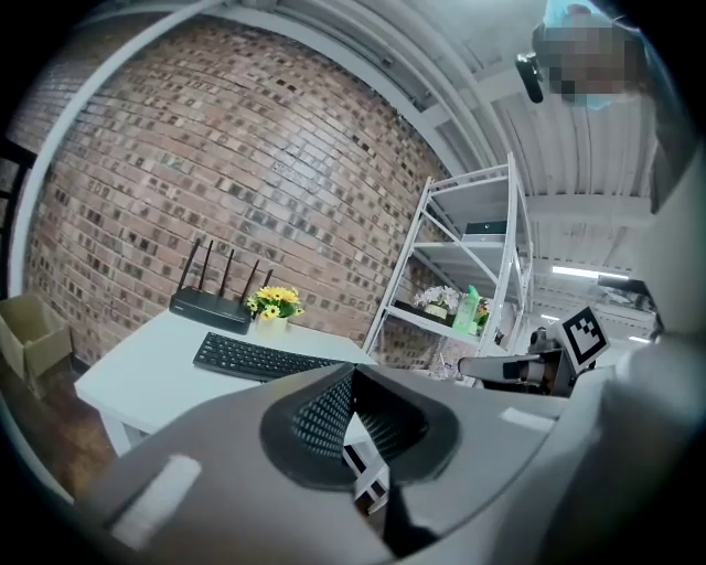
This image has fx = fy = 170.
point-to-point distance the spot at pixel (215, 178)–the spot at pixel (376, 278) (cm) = 94
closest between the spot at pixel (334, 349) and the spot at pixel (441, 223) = spot at pixel (334, 349)
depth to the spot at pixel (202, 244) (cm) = 53
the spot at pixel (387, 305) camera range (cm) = 95
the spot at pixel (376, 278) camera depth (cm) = 97
